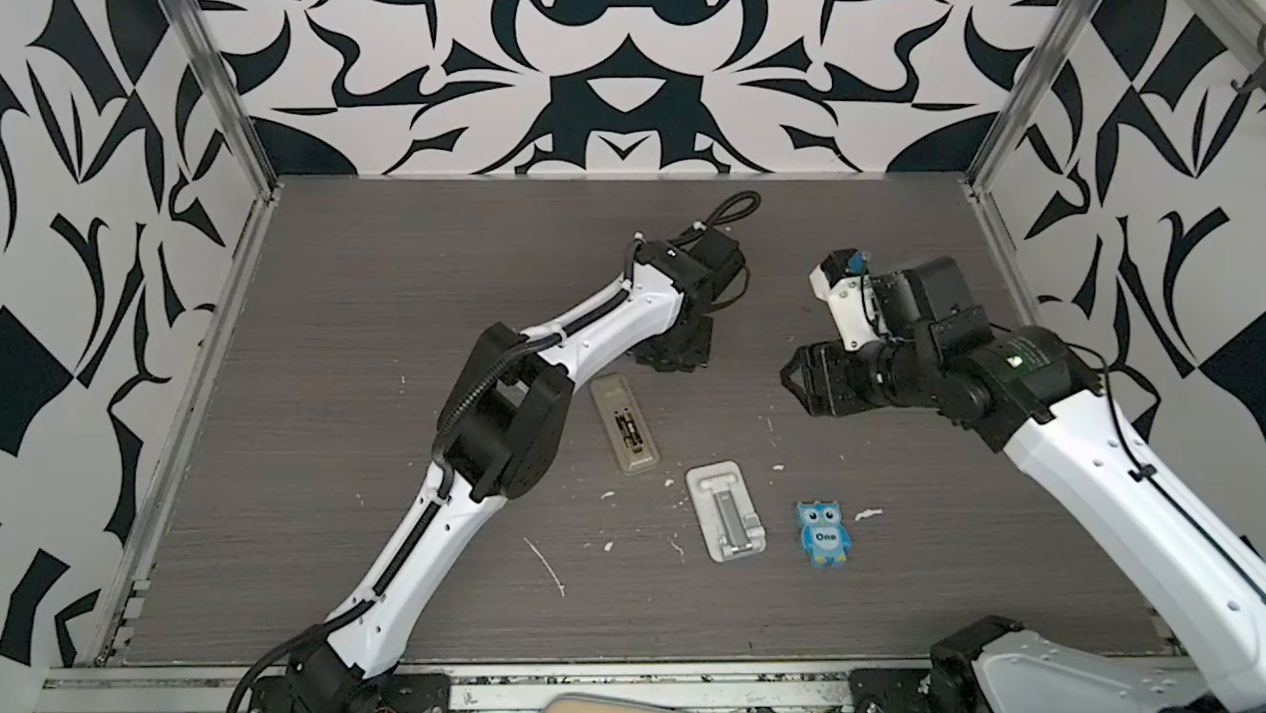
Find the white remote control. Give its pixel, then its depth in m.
(634, 445), 0.919 m
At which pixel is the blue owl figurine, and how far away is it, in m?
(823, 535), 0.849 m
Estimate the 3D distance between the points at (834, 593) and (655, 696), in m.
0.226
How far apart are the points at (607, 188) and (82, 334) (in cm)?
74.7
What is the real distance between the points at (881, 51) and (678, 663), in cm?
85.7
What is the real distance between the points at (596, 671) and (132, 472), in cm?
61.0
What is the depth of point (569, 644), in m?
0.798
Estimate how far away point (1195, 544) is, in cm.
43.5
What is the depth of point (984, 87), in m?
1.147
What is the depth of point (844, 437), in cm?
94.0
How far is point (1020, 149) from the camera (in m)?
1.182
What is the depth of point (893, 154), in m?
1.251
